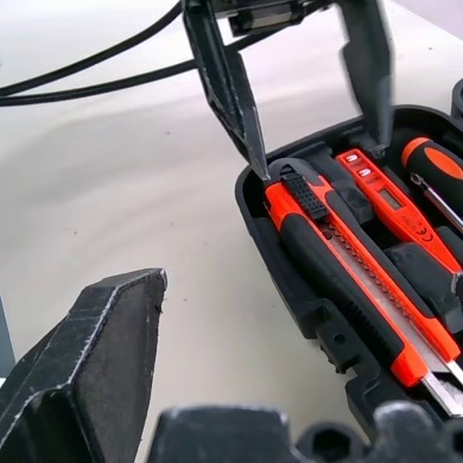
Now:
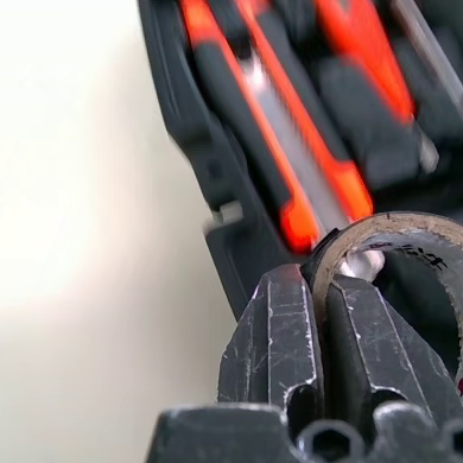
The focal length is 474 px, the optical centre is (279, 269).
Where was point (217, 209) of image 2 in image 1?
[344, 370]
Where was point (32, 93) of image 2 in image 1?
hidden
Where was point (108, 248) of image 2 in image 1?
hidden
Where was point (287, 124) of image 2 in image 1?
[379, 295]
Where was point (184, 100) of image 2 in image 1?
[297, 285]
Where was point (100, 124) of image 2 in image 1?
[216, 307]
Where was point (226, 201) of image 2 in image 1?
[351, 363]
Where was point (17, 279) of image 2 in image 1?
hidden
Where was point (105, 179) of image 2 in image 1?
[229, 351]
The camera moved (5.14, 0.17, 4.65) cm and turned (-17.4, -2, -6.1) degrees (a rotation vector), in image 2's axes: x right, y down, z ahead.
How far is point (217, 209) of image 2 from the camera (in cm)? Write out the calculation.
In image 1: (344, 370)
Lens distortion: small
With the camera's turn undone = (344, 370) rotated by (17.4, 2, 6.1) degrees = (356, 232)
Shift in x = 356 - 217 = 139 px
Pixels from centre = 356 - 279 = 77 px
Depth = (focal length * move right - pixels from centre * move ahead) / shift = (474 * 5.14 - 77 * 4.65) / 139 = (2436.36 - 358.05) / 139 = 2078.31 / 139 = 15.0 cm
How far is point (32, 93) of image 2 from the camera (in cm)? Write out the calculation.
In image 1: hidden, so can't triangulate
Estimated depth ≈ 19.9 cm
